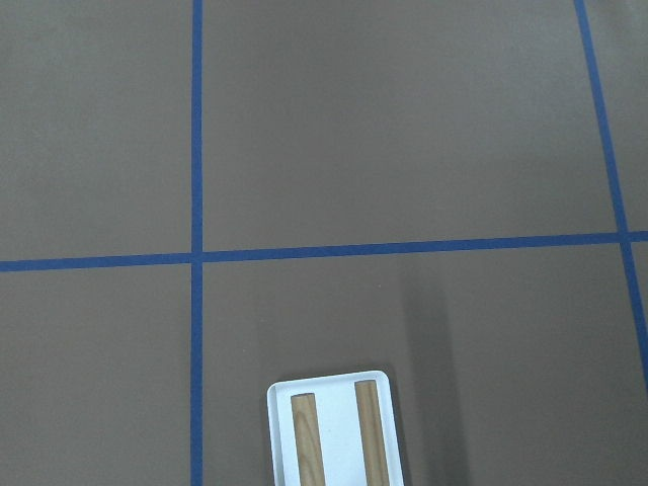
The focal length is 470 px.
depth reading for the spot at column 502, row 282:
0.431 meters
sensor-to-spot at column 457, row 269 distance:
0.433 meters
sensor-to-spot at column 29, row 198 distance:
0.445 meters
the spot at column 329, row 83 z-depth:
0.470 meters
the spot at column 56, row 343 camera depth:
0.417 meters
